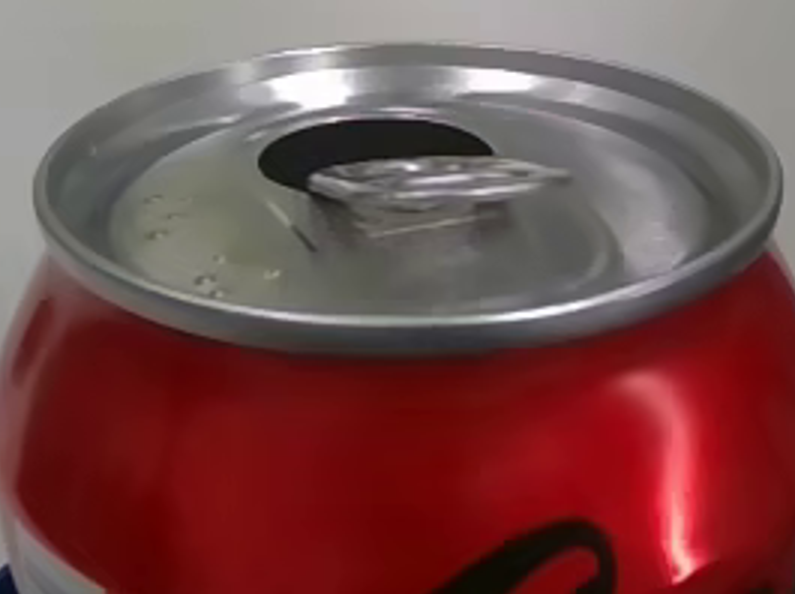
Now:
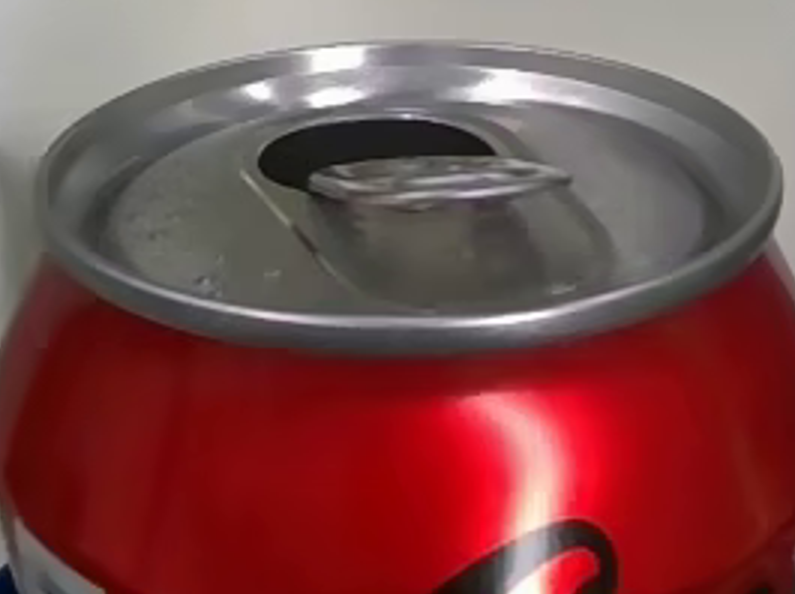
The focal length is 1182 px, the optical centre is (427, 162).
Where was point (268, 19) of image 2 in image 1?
out of view
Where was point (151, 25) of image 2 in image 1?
out of view
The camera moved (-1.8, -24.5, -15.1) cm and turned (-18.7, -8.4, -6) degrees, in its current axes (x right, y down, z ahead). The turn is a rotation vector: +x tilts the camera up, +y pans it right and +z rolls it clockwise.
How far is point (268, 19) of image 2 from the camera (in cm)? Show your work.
In image 1: out of view, so can't triangulate
Depth by eye ≈ 48.4 cm
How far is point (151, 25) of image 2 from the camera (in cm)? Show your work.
In image 1: out of view, so can't triangulate
Depth by eye ≈ 47.8 cm
